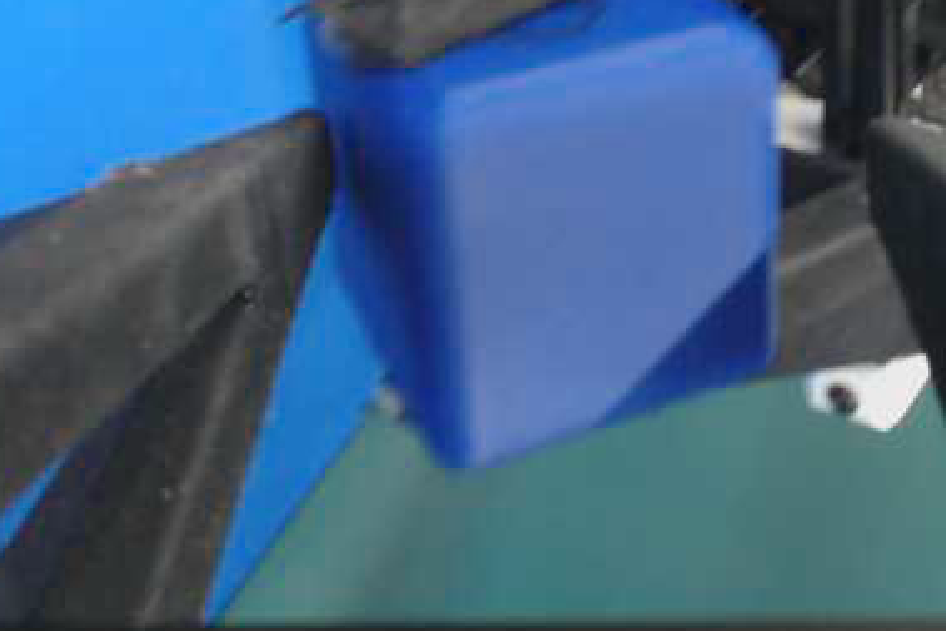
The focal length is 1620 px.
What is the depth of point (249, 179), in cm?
12.8
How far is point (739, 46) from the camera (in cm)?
15.4
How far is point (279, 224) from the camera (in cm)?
13.4
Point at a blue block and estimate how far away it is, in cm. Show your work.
Location: (564, 181)
Opposite edges: (380, 275), (773, 147)
Size in the image = √((773 - 380)² + (275 - 147)²) = 413 px
True size ≈ 4.0 cm
Distance = focal length · true size / size in the image = 1620 · 4.0 / 413 = 15.7 cm
